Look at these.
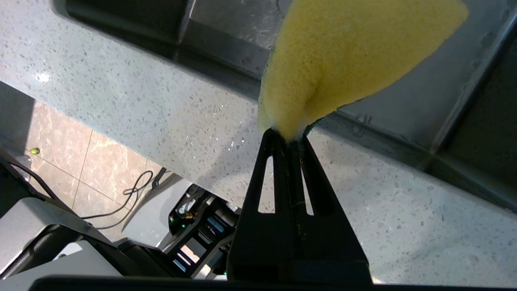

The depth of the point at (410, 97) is 15.3 inches.
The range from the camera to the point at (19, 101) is 56.5 inches.
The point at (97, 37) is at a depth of 10.3 inches.
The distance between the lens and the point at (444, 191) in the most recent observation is 8.0 inches.
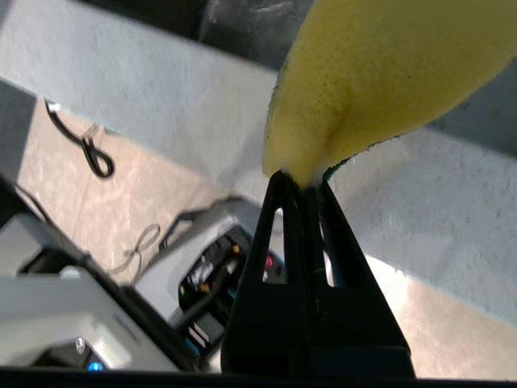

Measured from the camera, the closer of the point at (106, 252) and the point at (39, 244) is the point at (39, 244).
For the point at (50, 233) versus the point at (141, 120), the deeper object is the point at (50, 233).
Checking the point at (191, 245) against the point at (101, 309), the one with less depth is the point at (101, 309).
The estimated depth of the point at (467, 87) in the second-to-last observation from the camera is 14.3 inches.
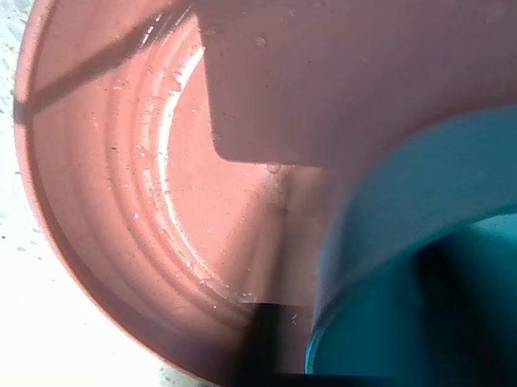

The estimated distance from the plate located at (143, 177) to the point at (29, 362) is 5.3 inches.
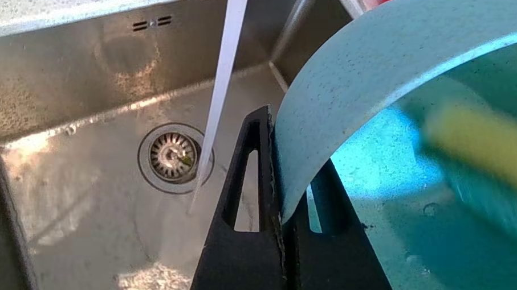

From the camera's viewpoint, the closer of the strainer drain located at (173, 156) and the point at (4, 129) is the point at (4, 129).
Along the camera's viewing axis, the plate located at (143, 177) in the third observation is 5.3 inches out.
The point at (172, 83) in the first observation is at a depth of 9.8 inches.
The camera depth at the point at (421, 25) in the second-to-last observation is 4.2 inches.
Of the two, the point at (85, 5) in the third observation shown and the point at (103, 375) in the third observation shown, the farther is the point at (103, 375) in the third observation shown.
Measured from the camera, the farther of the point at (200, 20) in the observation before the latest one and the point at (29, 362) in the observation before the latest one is the point at (29, 362) in the observation before the latest one.
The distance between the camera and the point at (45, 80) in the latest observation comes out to 16.4 inches.
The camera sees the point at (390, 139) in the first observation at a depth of 15.7 inches.
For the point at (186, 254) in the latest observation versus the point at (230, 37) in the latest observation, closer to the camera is the point at (230, 37) in the latest observation.
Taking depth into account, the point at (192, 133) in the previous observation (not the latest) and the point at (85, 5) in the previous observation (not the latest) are 1.6 inches apart.
